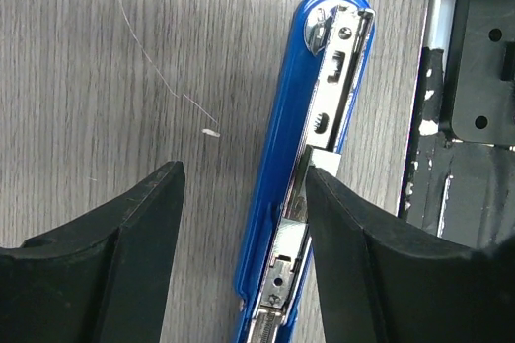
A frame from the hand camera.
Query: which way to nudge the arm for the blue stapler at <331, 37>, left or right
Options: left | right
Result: right
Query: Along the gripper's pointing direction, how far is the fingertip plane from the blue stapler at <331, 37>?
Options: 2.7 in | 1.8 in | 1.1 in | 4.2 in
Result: 1.8 in
